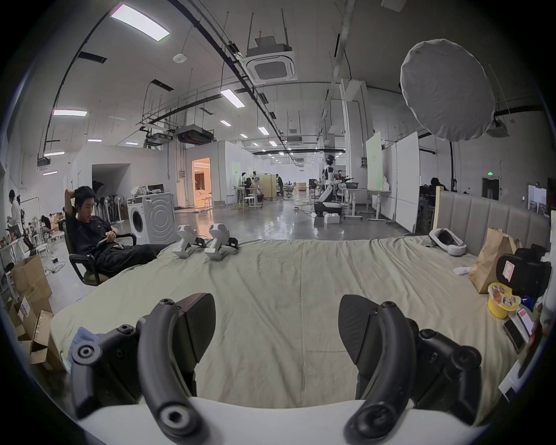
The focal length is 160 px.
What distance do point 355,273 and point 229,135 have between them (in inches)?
315.55

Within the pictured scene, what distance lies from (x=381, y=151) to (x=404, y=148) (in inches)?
34.17

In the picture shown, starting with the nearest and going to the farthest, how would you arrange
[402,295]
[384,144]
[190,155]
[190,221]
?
1. [402,295]
2. [384,144]
3. [190,221]
4. [190,155]

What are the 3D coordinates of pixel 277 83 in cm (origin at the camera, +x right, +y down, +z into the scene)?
(-1.8, -525.9, 474.8)

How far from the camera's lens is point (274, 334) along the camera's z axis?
13.79 inches

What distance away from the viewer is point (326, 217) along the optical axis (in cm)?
340.1

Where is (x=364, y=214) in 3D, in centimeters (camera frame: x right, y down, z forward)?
(237.2, -25.2, 412.5)

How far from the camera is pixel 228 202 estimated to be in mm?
6702

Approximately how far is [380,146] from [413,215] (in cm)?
188.2

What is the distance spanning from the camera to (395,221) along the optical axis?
302.8cm

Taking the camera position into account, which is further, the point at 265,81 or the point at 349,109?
the point at 349,109

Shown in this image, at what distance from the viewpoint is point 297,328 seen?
36.6 centimetres

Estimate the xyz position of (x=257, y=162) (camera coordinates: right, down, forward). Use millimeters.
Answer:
(-918, -2793, 7131)

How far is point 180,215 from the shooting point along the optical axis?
16.832 ft

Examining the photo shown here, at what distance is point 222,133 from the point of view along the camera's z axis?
21.705ft

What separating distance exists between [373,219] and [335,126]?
4.727 metres

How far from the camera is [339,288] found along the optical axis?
1.703 feet

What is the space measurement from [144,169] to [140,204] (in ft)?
16.792

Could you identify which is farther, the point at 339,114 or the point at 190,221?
the point at 339,114

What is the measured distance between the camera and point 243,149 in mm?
7081

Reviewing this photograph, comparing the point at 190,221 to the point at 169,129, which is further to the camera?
the point at 169,129

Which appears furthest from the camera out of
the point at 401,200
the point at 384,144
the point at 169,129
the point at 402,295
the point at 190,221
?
the point at 169,129

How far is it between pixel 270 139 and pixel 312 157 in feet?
7.073
